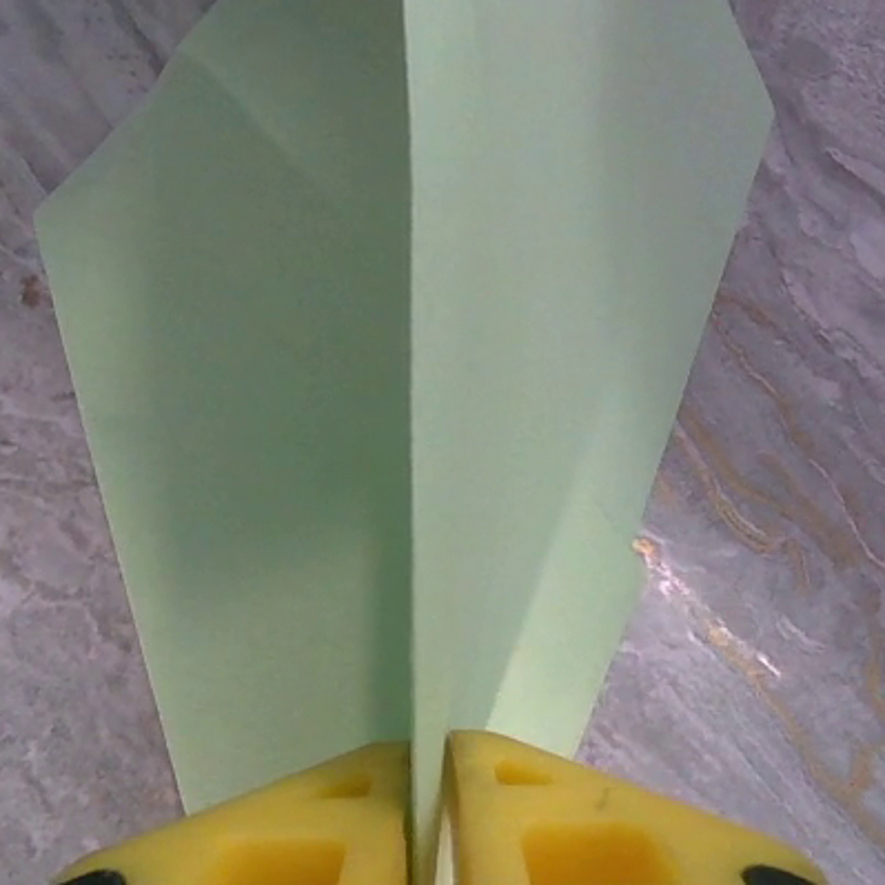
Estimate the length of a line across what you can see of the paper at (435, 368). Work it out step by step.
Real size ≈ 9.5 cm
Edge pixels: (48, 259), (665, 433)
Size in pixels = √((665 - 48)² + (433 - 259)²) = 641 px
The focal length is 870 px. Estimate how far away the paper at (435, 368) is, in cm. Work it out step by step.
Distance = focal length × real size / size in pixels = 870 × 9.5 / 641 = 12.9 cm
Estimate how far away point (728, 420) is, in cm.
14.3
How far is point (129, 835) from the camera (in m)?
0.098
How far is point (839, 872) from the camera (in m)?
0.121
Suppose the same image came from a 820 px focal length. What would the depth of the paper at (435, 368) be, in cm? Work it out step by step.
Distance = focal length × real size / size in pixels = 820 × 9.5 / 641 = 12.2 cm
